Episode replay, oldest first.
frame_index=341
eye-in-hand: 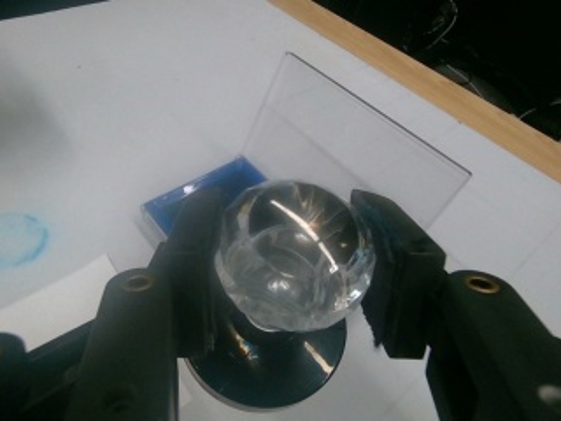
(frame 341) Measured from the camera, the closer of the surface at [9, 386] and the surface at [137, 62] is the surface at [9, 386].
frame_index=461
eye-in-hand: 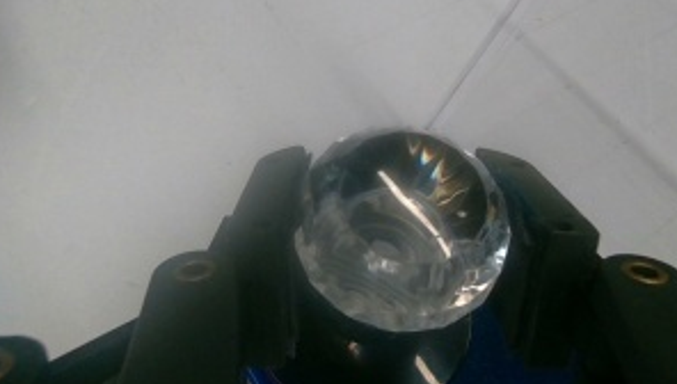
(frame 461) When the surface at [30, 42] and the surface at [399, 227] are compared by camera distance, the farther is the surface at [30, 42].
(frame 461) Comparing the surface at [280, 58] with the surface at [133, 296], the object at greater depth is the surface at [280, 58].
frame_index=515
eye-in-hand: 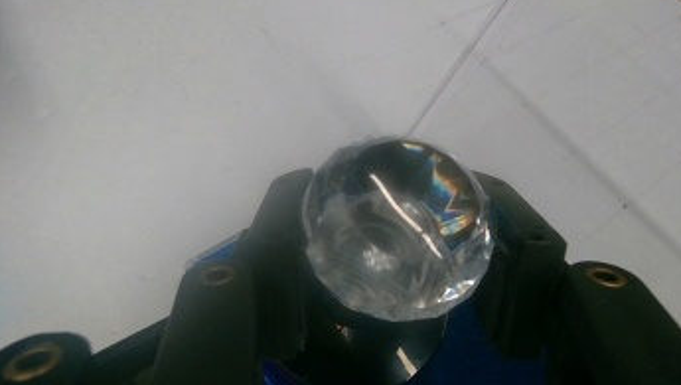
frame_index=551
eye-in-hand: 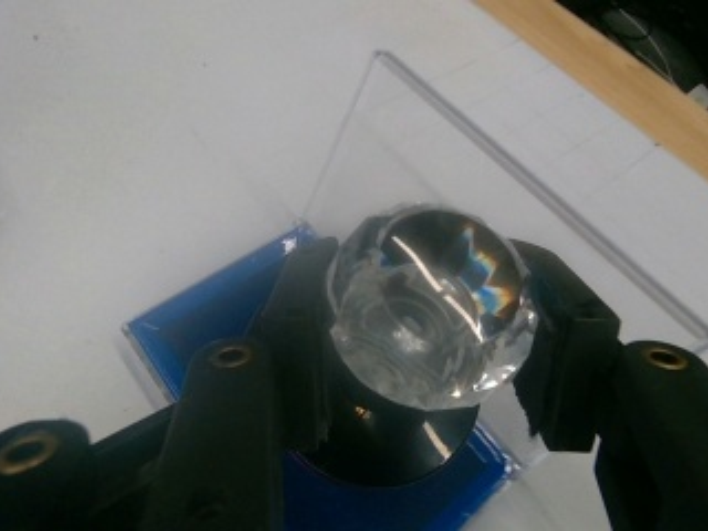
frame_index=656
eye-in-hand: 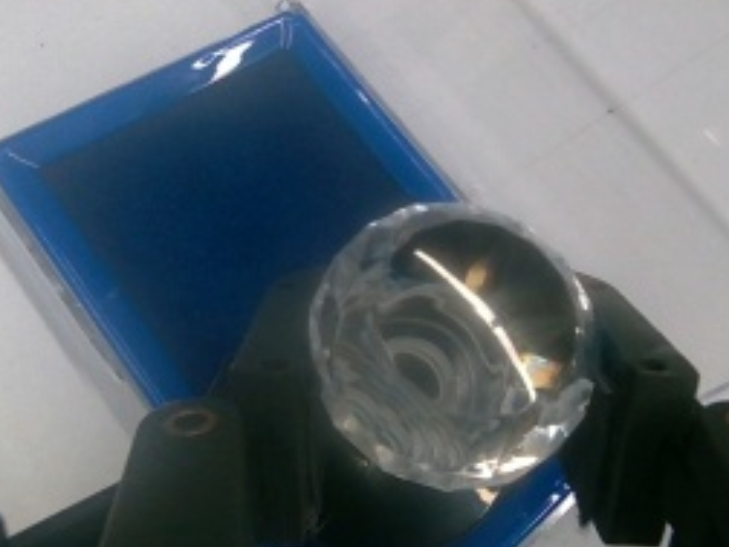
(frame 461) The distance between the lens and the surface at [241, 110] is 7.0 inches.
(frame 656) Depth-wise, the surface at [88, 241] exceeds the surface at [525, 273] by 1.6 inches.
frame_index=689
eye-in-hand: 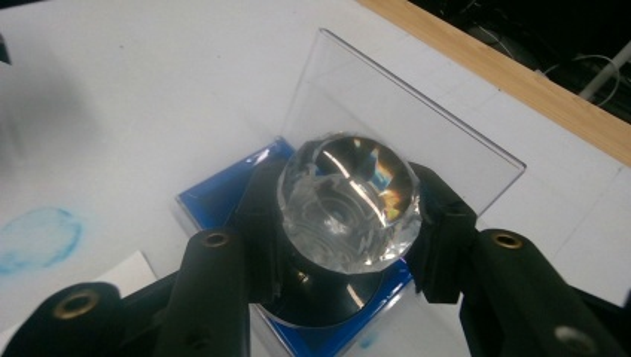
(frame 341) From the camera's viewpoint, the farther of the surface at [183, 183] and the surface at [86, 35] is the surface at [86, 35].
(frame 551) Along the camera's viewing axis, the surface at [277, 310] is 3.3 inches out.
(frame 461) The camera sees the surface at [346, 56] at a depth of 7.6 inches.
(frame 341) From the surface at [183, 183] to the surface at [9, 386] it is 9.4 inches.
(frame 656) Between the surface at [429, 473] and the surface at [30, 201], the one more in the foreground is the surface at [429, 473].
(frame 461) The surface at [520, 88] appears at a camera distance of 7.5 inches.
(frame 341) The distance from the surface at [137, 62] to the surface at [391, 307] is 15.0 inches.
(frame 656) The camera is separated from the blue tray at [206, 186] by 5.6 inches.
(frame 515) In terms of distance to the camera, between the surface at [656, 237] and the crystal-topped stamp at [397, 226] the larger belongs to the surface at [656, 237].
